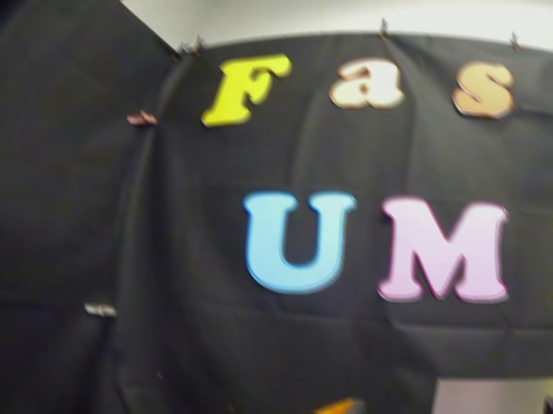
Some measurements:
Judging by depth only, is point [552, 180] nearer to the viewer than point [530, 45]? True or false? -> True
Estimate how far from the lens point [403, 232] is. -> Roughly 0.961 m
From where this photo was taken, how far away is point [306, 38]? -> Roughly 1.343 m
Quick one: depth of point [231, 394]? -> Roughly 0.978 m
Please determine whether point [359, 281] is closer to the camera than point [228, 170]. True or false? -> True
